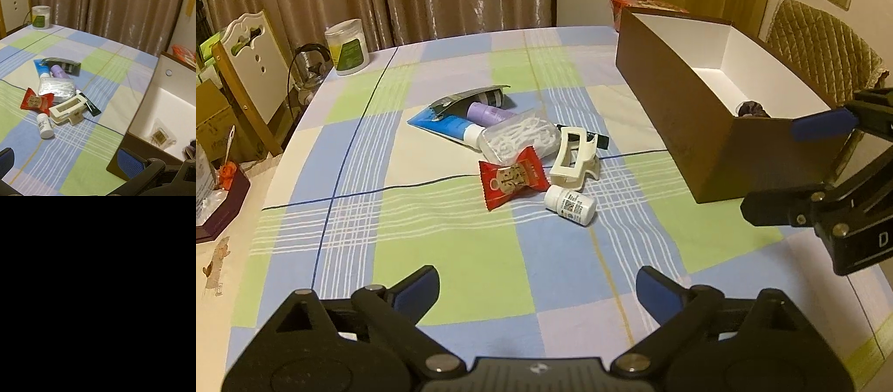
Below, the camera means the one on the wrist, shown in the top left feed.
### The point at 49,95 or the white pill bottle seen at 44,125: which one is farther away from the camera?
the point at 49,95

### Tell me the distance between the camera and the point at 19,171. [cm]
25.2 cm

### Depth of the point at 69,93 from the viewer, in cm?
39.0 cm

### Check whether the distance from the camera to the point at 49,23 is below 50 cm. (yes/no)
no

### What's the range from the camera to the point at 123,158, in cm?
12.8 cm

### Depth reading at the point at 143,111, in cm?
42.5 cm

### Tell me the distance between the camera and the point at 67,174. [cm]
27.2 cm

